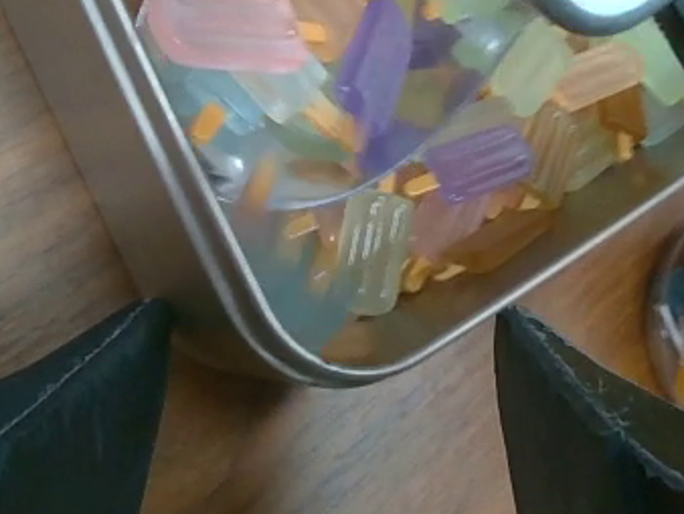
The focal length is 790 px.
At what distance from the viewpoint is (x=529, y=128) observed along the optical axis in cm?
18.7

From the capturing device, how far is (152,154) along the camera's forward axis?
0.406 ft

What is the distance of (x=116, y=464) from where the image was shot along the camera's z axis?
0.393 ft

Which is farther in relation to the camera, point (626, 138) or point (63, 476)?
point (626, 138)

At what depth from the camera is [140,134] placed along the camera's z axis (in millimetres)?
124

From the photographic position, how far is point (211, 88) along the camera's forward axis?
156mm

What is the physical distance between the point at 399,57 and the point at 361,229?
0.131 feet

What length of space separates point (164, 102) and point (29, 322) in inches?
2.39

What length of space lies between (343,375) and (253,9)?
0.08m

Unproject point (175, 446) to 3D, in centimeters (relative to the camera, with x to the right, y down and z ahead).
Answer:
(-3.4, 3.8, 16.7)

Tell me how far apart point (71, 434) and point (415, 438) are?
0.11m

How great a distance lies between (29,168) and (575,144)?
126 mm

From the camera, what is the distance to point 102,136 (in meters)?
0.14

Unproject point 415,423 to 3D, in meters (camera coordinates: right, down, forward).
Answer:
(0.018, 0.040, 0.192)

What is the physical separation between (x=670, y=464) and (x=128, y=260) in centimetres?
11.4

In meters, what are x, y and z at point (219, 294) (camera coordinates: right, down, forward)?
(-0.020, 0.006, 0.129)

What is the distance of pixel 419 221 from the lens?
0.17 metres

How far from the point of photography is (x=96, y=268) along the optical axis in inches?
6.36

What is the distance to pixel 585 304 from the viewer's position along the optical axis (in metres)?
0.22

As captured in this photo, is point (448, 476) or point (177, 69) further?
point (448, 476)

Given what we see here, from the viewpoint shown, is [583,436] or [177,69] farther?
[177,69]

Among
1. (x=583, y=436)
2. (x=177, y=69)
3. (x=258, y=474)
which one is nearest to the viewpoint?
(x=583, y=436)

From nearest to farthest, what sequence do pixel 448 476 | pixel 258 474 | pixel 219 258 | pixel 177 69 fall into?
1. pixel 219 258
2. pixel 177 69
3. pixel 258 474
4. pixel 448 476
